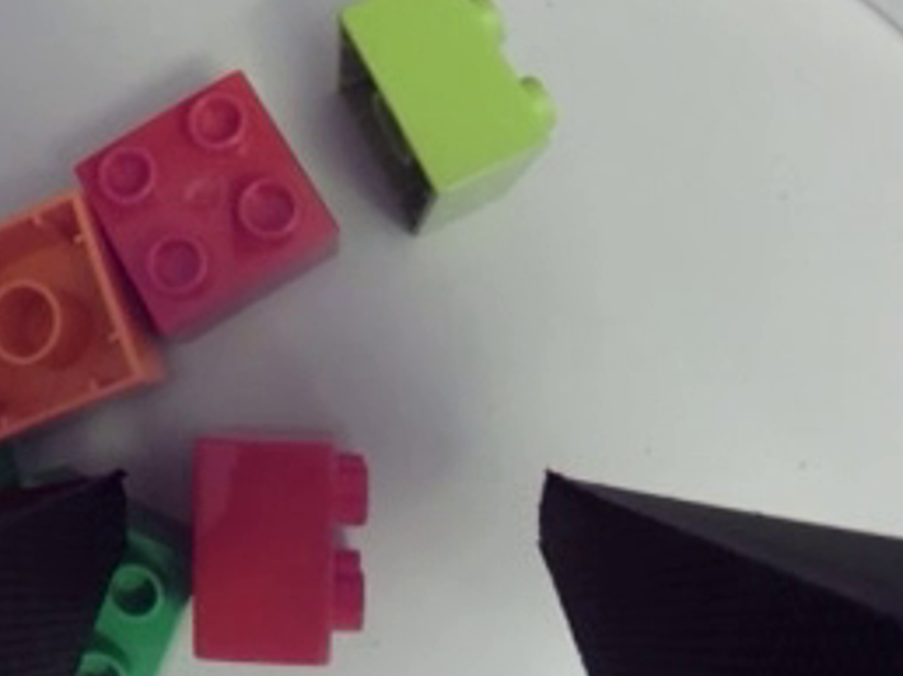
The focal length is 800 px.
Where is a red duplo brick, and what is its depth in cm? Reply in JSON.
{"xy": [208, 204], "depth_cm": 12.0}
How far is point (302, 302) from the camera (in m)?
0.14
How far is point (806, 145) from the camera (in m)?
0.14
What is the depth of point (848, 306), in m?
0.14
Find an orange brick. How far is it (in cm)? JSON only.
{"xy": [43, 348], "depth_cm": 11.4}
